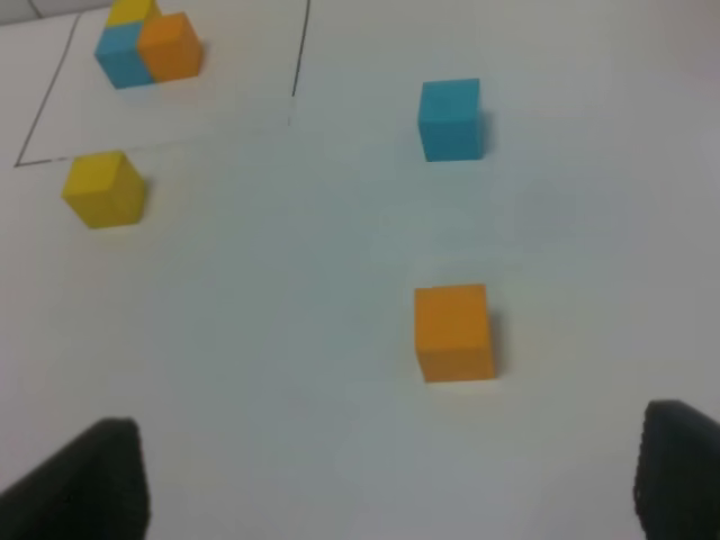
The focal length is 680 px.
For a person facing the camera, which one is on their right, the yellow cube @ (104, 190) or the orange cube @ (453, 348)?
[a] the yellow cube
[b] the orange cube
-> [a] the yellow cube
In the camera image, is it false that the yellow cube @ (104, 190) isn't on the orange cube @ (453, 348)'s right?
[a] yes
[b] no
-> [b] no
